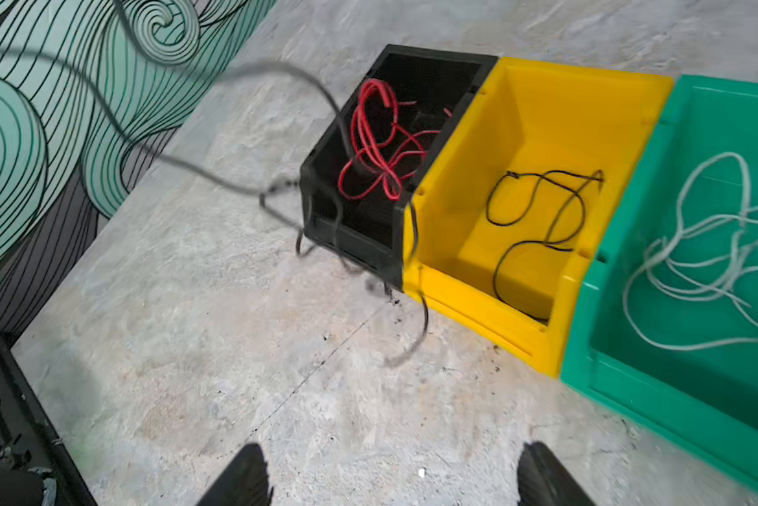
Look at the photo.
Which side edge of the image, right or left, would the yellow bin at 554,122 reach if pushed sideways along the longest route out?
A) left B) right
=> A)
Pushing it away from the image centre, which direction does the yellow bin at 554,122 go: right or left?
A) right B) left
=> A)
